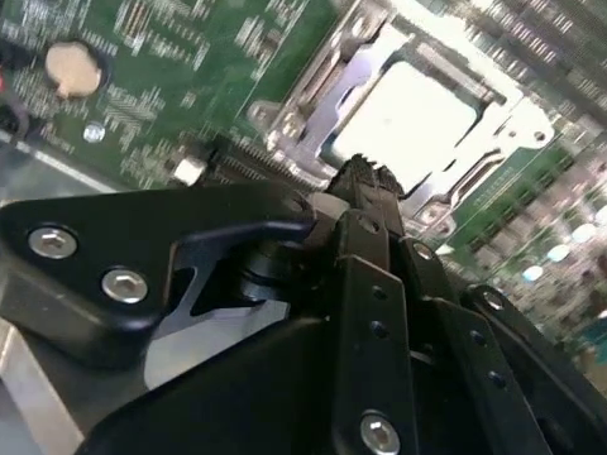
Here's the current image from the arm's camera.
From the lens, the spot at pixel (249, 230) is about 10 centimetres away.
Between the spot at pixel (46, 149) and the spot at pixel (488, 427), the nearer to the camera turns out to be the spot at pixel (488, 427).
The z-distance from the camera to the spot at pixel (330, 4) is 17 centimetres.
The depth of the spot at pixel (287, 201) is 11 centimetres.
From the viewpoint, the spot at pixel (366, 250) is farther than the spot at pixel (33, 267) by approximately 4 centimetres.
